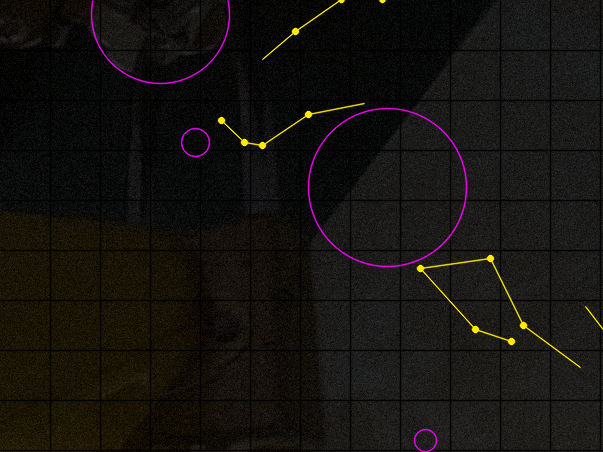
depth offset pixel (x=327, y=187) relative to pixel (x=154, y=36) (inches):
2.2
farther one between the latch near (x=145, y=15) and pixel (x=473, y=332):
pixel (x=473, y=332)
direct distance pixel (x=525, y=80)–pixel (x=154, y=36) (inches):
2.4
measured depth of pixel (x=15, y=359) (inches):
3.4
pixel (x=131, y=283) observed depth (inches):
3.8
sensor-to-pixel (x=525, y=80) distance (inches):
6.0
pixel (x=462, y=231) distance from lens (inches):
6.3
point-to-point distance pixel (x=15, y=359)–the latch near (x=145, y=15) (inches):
2.5
